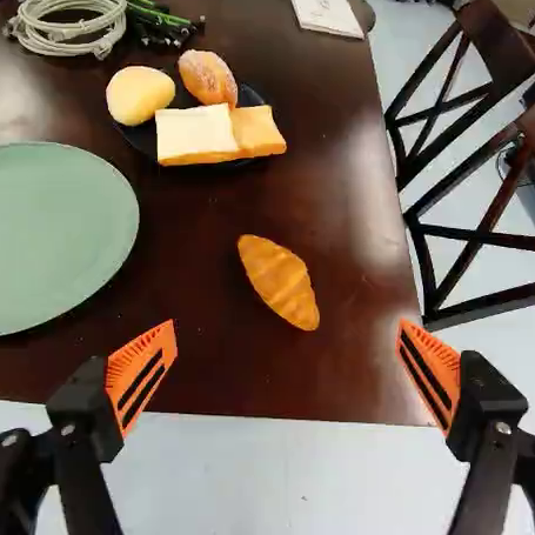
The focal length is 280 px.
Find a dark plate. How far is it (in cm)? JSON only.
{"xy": [138, 139], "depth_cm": 40.9}
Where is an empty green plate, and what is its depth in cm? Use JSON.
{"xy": [12, 239], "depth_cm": 30.6}
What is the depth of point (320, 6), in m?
0.729
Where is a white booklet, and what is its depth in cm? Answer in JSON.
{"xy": [322, 9], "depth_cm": 71.9}
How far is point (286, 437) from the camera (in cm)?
88.5
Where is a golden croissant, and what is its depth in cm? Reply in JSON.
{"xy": [279, 281], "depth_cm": 31.8}
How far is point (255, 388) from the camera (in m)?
0.298
